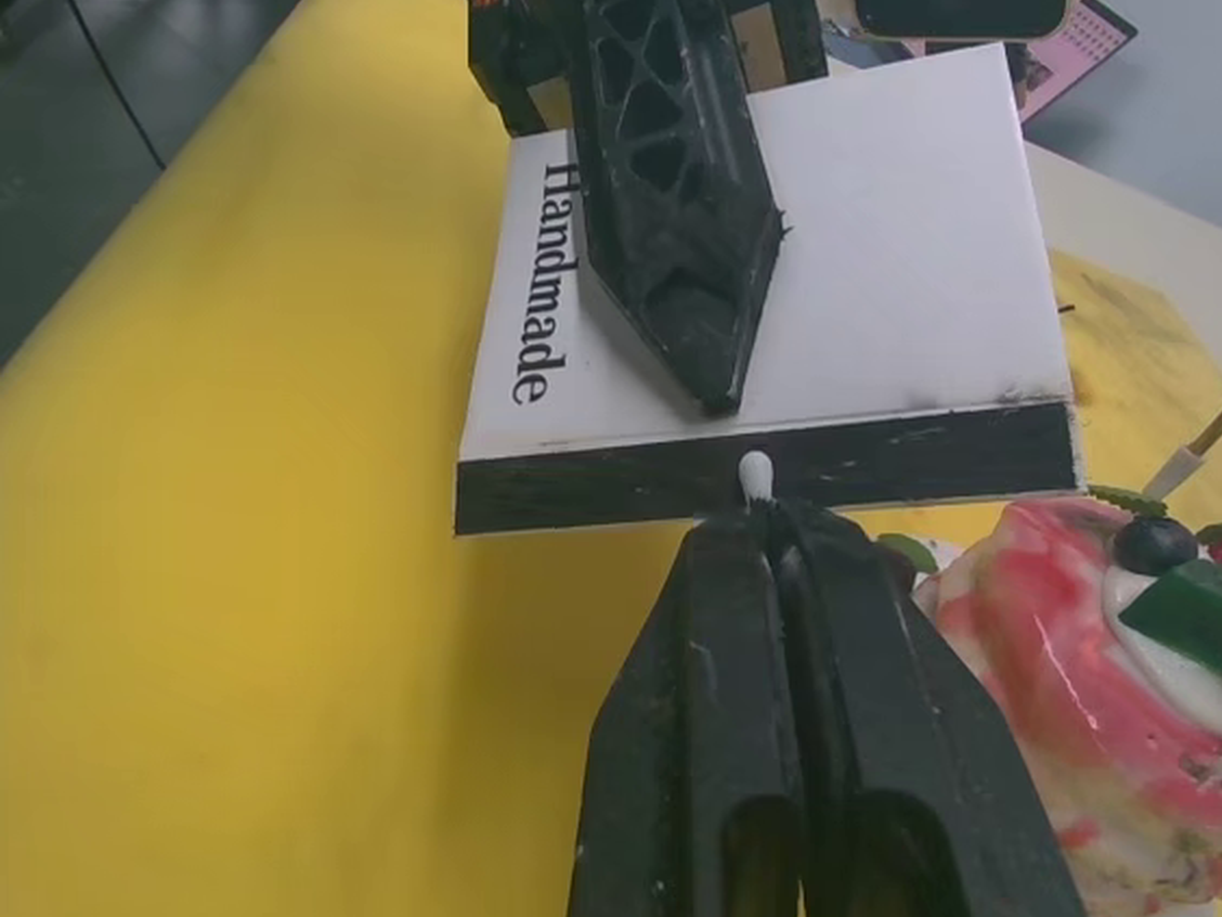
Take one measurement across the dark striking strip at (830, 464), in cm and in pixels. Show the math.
True size ≈ 8.4 cm
Edges: (457, 494), (1070, 445)
Size in the image = sqrt((1070 - 457)^2 + (494 - 445)^2) = 615 px
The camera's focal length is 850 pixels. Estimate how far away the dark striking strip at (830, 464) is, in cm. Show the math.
Depth = focal length * true size / size in the image = 850 * 8.4 / 615 = 11.6 cm
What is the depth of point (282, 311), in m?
0.225
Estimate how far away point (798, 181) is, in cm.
13.2
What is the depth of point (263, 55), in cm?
31.1
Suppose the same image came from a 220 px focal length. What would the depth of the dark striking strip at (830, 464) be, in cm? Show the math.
Depth = focal length * true size / size in the image = 220 * 8.4 / 615 = 3.0 cm
